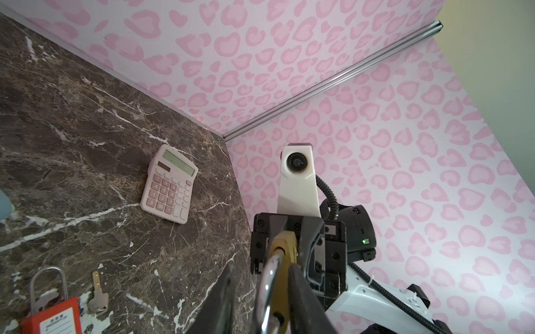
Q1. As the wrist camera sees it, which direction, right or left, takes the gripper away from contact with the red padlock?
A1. right

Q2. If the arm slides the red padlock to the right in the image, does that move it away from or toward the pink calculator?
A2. toward

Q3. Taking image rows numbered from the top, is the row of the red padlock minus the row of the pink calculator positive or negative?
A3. positive

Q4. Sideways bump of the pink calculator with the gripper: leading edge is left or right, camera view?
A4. left

